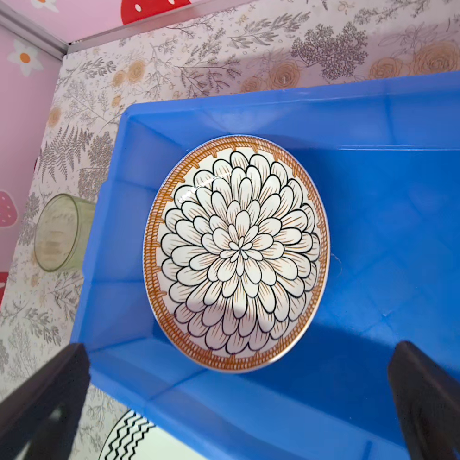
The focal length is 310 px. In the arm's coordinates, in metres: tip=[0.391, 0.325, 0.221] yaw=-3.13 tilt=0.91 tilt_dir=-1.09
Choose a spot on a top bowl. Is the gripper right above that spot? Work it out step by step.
Top bowl: pixel (236, 248)
Spot straight below the gripper: (358, 318)
Gap right in the image ~ -0.106 m
Gap up in the image ~ 0.060 m
Image right, in the arm's axes = (cos(yaw), sin(yaw)) = (cos(-3.13), sin(-3.13)) = (-1.000, -0.012)
Image up, in the arm's axes = (-sin(yaw), cos(yaw)) = (0.012, -1.000)
Move = gap right * image right + gap up * image up = -0.106 * (-1.000, -0.012) + 0.060 * (0.012, -1.000) = (0.107, -0.059) m
New position = tip + move = (0.391, 0.325) + (0.107, -0.059) = (0.498, 0.266) m
Length of the move = sqrt(0.107**2 + (-0.059)**2) = 0.122 m
Lined up (within 0.02 m)? 0.122 >= 0.02, so no
